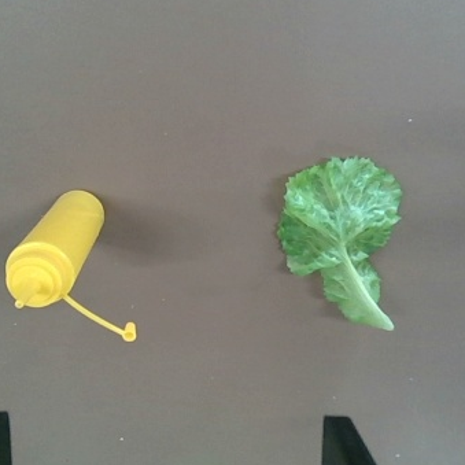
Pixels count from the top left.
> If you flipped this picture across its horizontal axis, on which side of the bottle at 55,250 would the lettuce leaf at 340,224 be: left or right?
Right
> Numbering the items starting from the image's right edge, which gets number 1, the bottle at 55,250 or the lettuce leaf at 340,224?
The lettuce leaf
